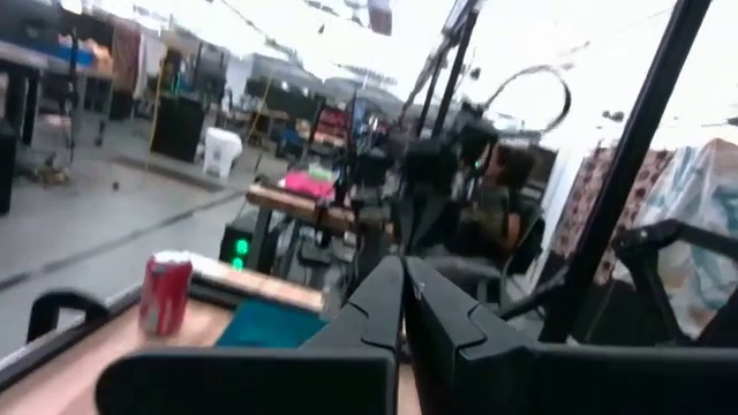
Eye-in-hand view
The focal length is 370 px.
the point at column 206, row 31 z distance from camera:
4.73 m
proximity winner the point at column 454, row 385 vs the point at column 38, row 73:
The point at column 454, row 385
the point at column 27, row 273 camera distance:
2.05 m
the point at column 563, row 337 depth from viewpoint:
0.67 m
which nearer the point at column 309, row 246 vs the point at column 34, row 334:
The point at column 34, row 334
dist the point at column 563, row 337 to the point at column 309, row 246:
2.29 m
